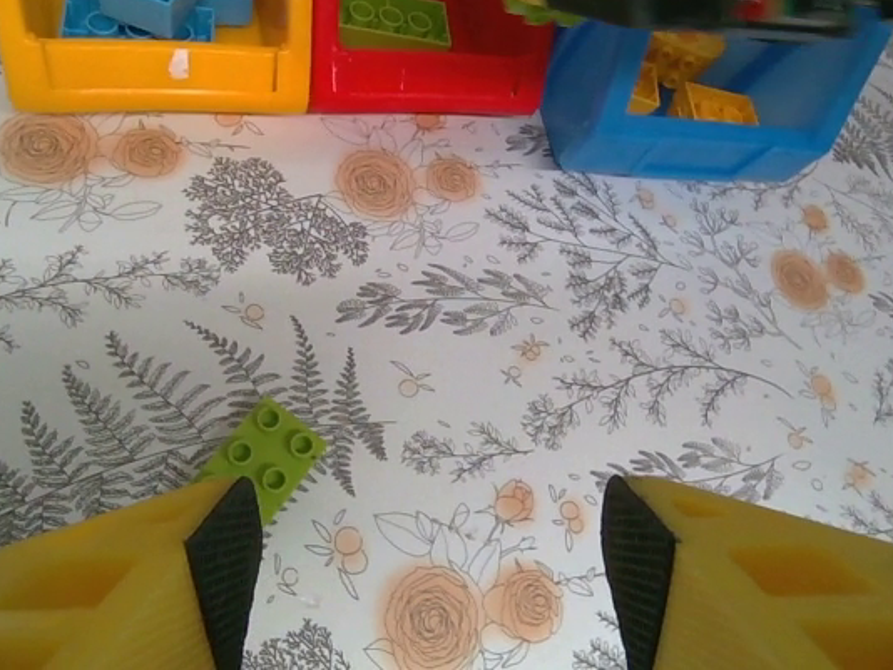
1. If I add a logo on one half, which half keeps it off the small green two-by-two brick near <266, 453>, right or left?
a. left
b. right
b
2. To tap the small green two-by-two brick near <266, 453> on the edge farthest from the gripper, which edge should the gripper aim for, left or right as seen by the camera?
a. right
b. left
b
